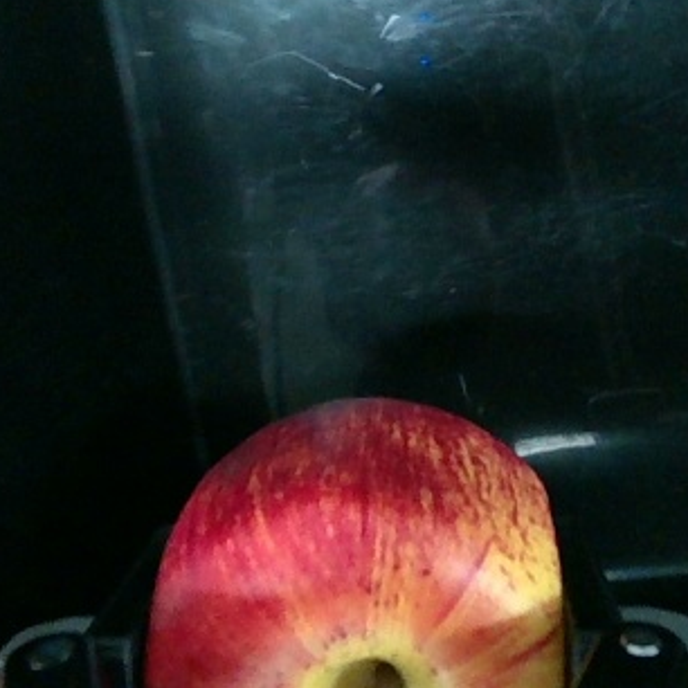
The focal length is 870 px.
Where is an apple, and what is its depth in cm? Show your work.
Location: (358, 599)
Opposite edges: (158, 580), (558, 580)
Size in the image = 558 - 158 = 400 px
Real size ~ 5.9 cm
Depth = focal length * real size / size in the image = 870 * 5.9 / 400 = 12.8 cm
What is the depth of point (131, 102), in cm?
21.5
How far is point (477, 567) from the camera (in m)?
0.125
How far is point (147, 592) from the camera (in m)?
0.132
